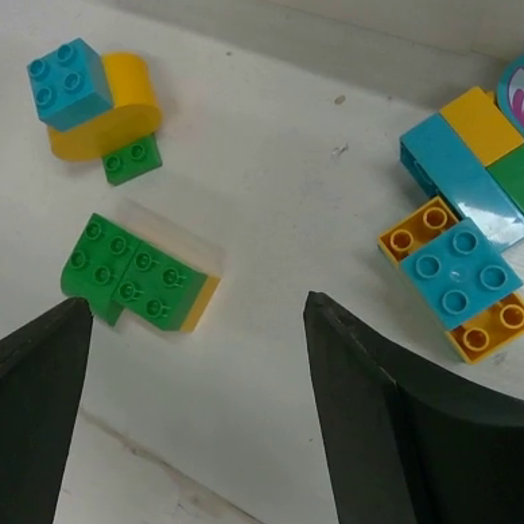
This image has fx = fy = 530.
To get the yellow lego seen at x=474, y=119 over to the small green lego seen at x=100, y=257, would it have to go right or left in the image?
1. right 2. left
2
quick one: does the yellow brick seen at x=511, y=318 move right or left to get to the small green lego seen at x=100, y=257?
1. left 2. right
1
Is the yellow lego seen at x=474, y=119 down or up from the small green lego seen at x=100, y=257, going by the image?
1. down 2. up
2
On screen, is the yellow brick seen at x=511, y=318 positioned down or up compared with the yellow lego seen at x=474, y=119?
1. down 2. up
1
